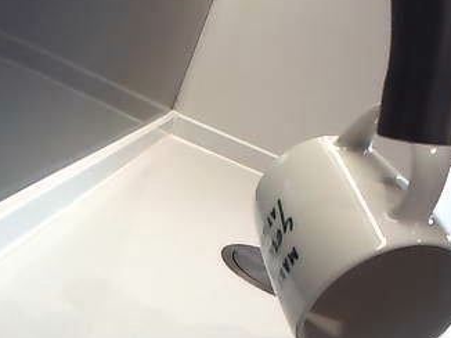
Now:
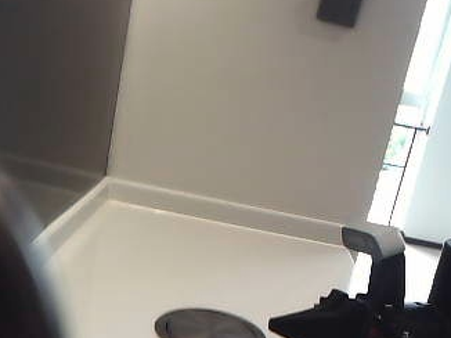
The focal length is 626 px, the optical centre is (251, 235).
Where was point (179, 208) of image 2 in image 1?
[237, 157]
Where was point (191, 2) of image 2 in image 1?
out of view
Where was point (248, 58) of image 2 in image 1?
[342, 18]
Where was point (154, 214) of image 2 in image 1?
[212, 157]
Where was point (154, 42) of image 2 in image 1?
out of view
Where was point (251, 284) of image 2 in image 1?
hidden
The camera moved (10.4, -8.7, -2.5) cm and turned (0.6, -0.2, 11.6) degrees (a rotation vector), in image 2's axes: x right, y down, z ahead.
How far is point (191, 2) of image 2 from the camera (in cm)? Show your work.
Match in image 1: out of view, so can't triangulate
Depth ≈ 125.3 cm
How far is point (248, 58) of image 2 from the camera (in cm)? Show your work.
Match in image 1: (342, 18)
Lens distortion: small
Corrected for the turn = (342, 18) rotated by (-0.6, 0.2, -11.6) degrees = (299, 11)
Parallax in x = 299 - 248 = 51 px
Pixels from centre = 299 - 251 = 48 px
Depth = (focal length * move right - pixels from centre * move ahead) / parallax = (626 * 10.4 - 48 * (-2.5)) / 51 = (6510.4 - (-120)) / 51 = 6630.4 / 51 = 130.0 cm
